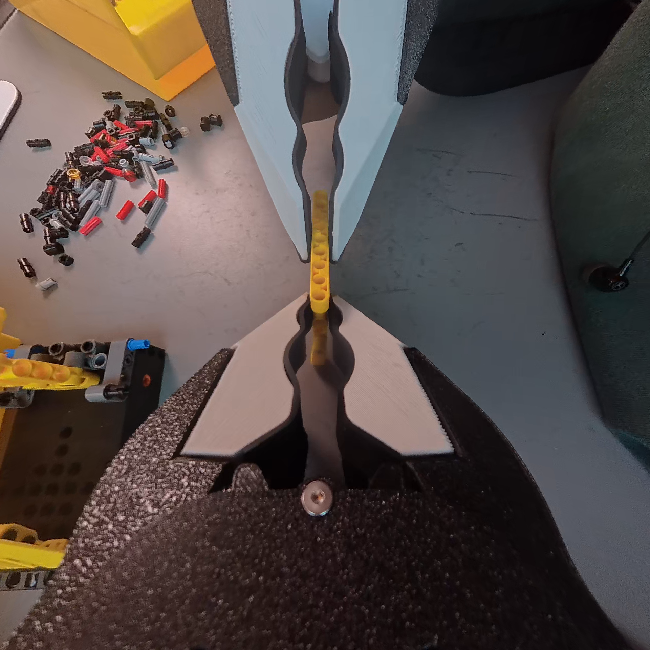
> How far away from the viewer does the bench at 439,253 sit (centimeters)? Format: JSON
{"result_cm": 17.8}
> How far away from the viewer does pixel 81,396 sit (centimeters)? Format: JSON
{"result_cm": 13.7}
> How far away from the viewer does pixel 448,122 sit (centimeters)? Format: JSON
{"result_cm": 21.5}
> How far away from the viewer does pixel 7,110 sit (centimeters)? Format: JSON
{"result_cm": 24.3}
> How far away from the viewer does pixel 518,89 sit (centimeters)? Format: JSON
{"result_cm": 22.1}
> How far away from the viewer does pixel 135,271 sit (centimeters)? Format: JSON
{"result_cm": 18.8}
